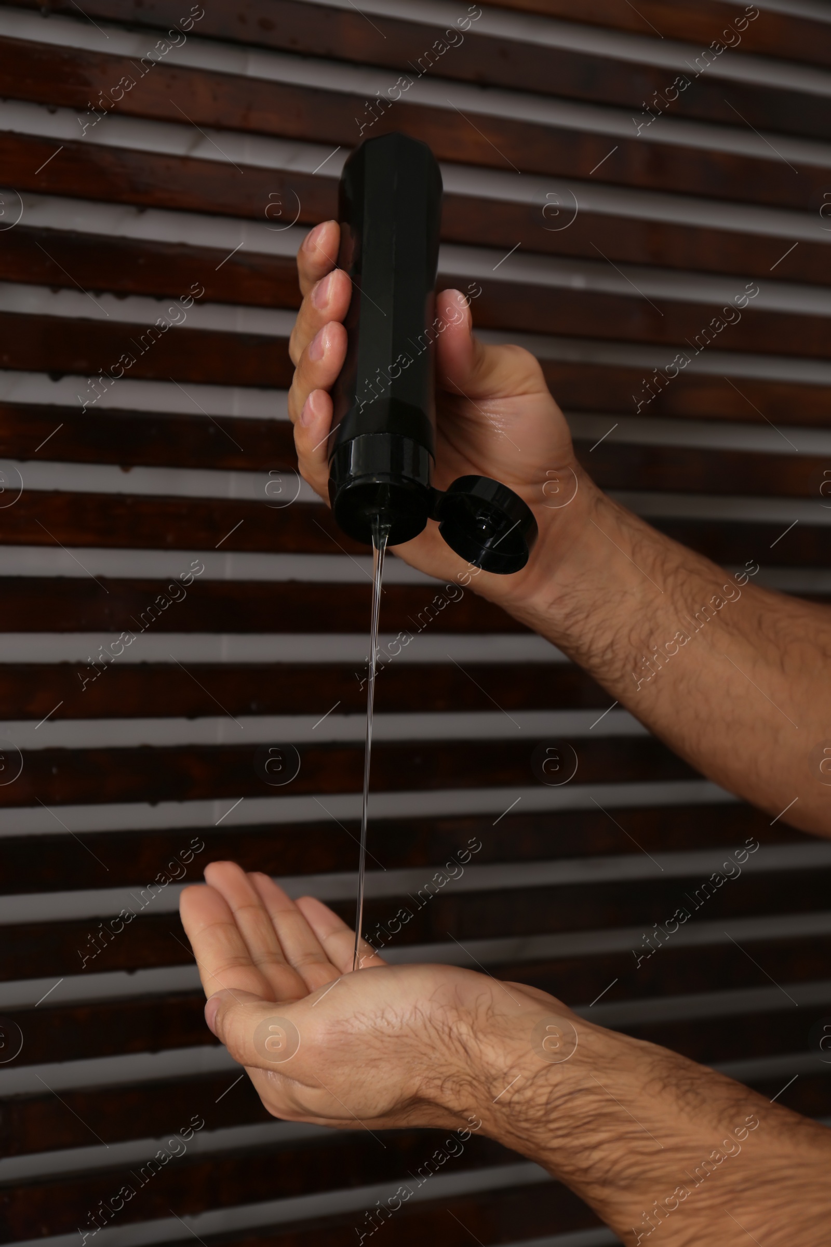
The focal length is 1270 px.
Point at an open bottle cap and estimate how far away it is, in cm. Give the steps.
Location: (486, 524)
Edges: (433, 489), (527, 556)
Apparent size = √((527 - 433)² + (556 - 489)²) = 115 px
True size ≈ 5.0 cm
Distance = focal length · true size / apparent size = 1270 · 5.0 / 115 = 55.2 cm
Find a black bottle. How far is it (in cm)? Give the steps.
Location: (404, 369)
Edges: (366, 141), (464, 556)
Apparent size = √((464 - 366)² + (556 - 141)²) = 426 px
True size ≈ 18.4 cm
Distance = focal length · true size / apparent size = 1270 · 18.4 / 426 = 54.9 cm
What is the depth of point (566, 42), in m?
0.830
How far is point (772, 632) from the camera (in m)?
0.755
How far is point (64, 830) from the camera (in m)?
0.757
